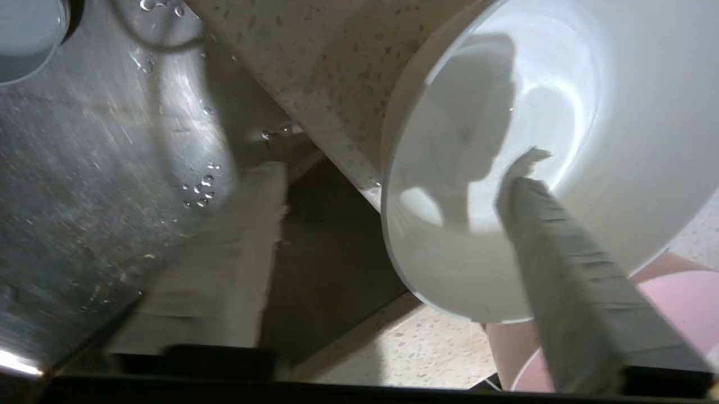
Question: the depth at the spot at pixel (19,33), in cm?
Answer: 27.5

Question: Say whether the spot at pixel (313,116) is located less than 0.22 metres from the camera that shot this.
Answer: Yes

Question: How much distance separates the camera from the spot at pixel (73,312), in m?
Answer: 0.414

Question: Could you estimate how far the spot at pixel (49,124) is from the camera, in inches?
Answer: 12.5

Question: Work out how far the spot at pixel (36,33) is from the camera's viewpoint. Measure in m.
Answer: 0.277

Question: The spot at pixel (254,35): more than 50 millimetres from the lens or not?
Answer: Yes

